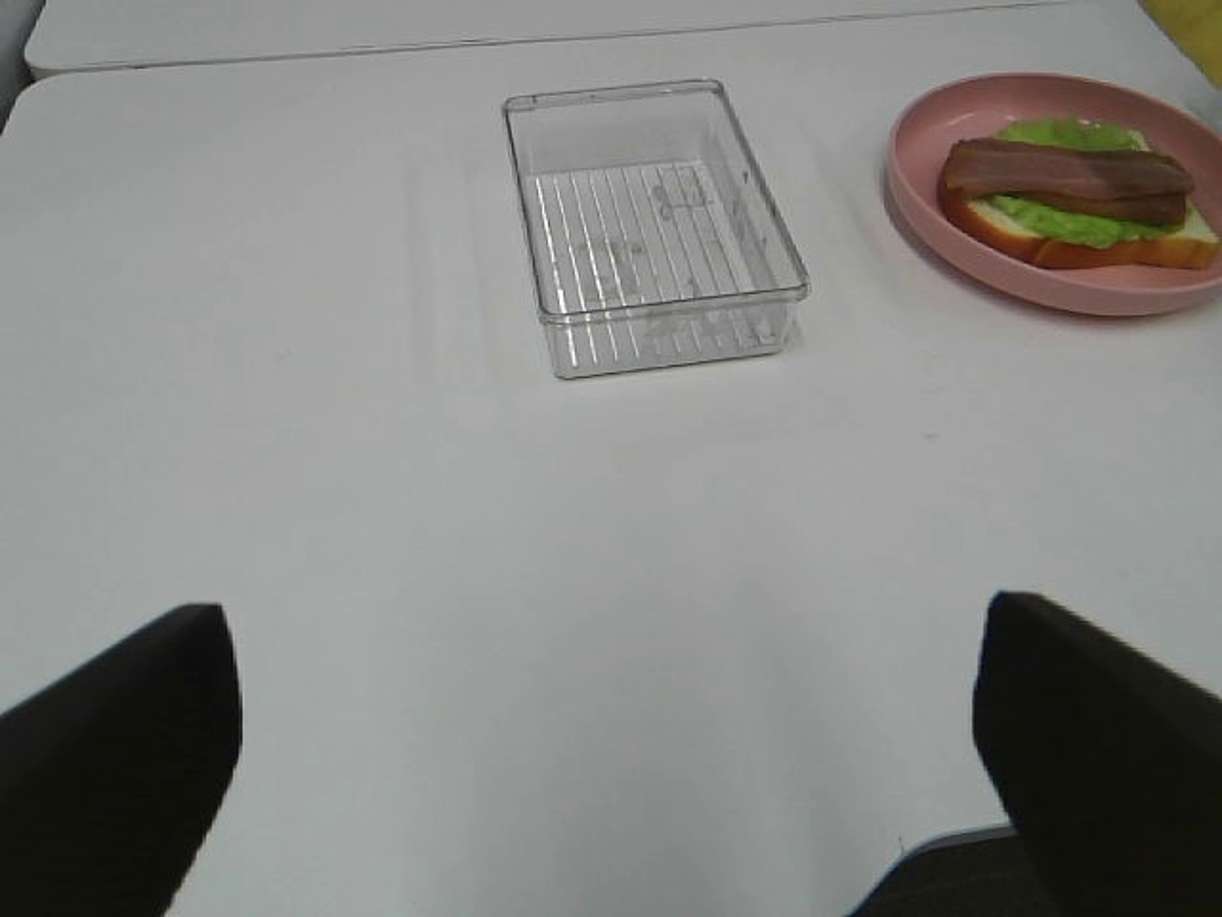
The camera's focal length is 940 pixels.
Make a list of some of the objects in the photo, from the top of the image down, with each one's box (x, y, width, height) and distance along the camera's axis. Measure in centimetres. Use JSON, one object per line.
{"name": "pink plate", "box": [886, 73, 336, 242], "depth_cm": 59.8}
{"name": "green lettuce leaf", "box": [987, 118, 191, 130], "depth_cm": 52.1}
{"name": "bacon strip", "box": [945, 138, 248, 63], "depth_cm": 54.2}
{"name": "bread slice", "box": [938, 176, 282, 93], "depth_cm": 51.7}
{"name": "bacon strip", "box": [1022, 191, 166, 34], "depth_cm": 51.6}

